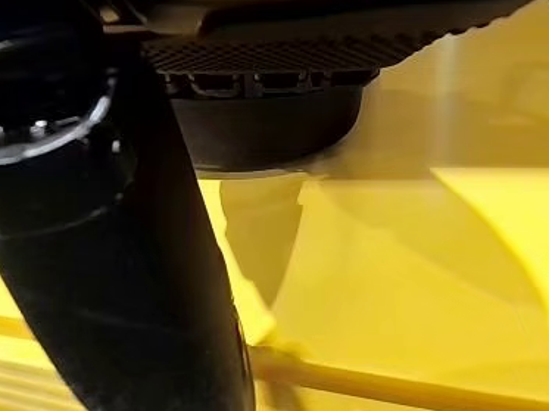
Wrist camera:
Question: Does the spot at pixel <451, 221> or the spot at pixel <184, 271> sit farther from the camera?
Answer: the spot at pixel <451, 221>

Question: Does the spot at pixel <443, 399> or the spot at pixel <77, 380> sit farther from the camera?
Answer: the spot at pixel <443, 399>

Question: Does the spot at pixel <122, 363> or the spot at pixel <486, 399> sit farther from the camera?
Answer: the spot at pixel <486, 399>

